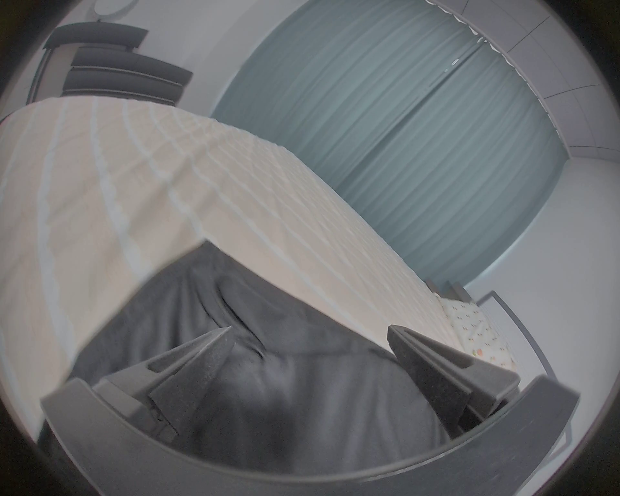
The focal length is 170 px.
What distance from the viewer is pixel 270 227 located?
0.874 ft

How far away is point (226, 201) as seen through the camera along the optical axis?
0.761ft

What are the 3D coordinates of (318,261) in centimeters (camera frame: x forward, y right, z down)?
(29.8, 1.8, 2.3)

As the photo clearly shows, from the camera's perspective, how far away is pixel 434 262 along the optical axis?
1366 mm

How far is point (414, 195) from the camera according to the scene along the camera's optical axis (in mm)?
1232

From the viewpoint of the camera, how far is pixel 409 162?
3.782 ft

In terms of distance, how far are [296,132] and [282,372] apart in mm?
1687

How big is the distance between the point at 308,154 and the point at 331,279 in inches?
55.94

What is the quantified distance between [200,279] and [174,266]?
0.026 m

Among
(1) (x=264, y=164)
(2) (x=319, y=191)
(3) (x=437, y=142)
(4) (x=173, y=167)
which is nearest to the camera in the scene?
(4) (x=173, y=167)

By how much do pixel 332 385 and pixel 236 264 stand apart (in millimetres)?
159

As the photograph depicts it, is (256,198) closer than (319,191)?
Yes

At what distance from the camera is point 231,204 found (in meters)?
0.235

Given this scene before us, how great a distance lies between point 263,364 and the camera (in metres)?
0.115

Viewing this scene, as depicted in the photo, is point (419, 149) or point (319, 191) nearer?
point (319, 191)

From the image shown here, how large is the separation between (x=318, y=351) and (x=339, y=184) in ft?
4.685

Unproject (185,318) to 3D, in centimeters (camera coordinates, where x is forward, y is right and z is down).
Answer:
(10.2, -9.2, 5.2)

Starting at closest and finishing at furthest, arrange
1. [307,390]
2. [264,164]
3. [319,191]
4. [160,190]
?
[307,390] < [160,190] < [264,164] < [319,191]

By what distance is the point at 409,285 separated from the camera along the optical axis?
70.7cm

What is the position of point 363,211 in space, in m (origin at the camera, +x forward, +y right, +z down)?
(1.412, 0.481, -0.315)

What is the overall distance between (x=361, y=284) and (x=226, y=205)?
0.302 meters

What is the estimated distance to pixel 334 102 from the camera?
45.49 inches

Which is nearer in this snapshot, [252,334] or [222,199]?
[252,334]
